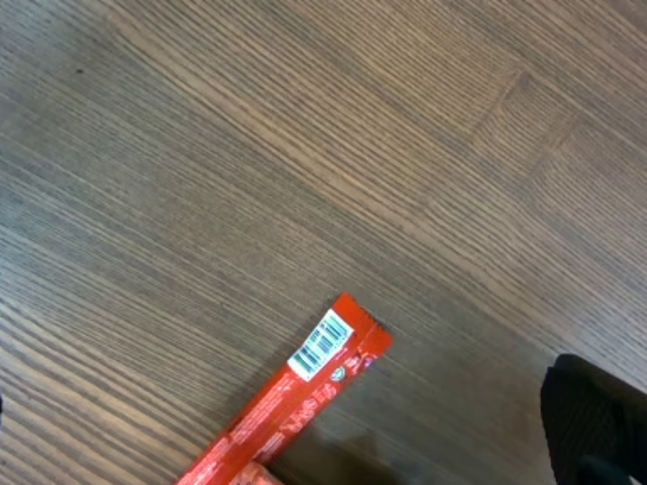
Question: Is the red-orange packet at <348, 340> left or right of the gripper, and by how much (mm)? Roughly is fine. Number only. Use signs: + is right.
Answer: +35

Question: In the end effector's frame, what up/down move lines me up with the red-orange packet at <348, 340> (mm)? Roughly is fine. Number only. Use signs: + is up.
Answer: -104

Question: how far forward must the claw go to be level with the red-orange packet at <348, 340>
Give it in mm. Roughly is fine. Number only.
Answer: 131

